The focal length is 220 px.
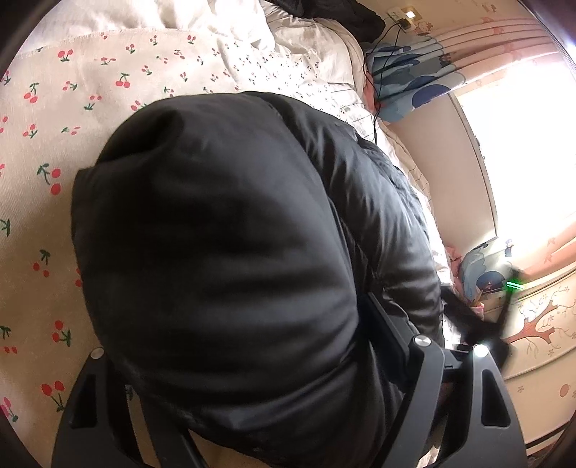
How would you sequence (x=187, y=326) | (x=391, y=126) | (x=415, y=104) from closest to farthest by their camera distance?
(x=187, y=326)
(x=415, y=104)
(x=391, y=126)

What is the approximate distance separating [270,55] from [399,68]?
0.70 meters

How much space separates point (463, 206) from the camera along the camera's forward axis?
0.96 m

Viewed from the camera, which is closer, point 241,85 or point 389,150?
point 241,85

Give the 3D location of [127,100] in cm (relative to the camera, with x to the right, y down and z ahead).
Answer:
(-11.6, -10.1, 10.5)

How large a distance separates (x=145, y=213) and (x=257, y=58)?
38.5 cm

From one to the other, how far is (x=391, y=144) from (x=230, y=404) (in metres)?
0.97

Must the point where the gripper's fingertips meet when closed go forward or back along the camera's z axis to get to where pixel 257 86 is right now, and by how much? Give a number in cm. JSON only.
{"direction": "forward", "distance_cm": 13.2}

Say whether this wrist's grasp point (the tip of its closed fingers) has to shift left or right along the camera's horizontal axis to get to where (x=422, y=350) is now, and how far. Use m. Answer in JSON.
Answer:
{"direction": "right", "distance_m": 0.049}

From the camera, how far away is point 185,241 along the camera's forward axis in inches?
2.37

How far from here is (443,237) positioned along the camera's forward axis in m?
1.11

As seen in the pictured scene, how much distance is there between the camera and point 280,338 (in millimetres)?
67

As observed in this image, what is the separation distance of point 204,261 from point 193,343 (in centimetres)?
2.4

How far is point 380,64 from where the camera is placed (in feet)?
2.17

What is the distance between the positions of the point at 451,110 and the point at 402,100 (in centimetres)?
31.8

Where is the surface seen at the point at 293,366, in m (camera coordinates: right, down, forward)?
(0.002, 0.042, 0.067)

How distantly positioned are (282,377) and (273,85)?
412mm

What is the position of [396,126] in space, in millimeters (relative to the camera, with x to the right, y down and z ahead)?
(521, -549, 879)

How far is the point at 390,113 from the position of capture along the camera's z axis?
77.9 centimetres

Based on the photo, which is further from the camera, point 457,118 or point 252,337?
point 457,118

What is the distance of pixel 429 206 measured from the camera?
2.734ft

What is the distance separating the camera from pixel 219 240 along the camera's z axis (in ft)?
0.21

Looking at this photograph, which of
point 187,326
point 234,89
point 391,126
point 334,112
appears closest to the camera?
point 187,326

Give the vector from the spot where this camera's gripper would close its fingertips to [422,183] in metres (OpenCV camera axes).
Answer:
(0.619, -0.302, 0.737)

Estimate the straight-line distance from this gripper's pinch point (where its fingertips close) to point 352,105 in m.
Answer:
0.67

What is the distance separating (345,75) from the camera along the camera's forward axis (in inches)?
21.99

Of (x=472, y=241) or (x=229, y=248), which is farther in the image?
(x=472, y=241)
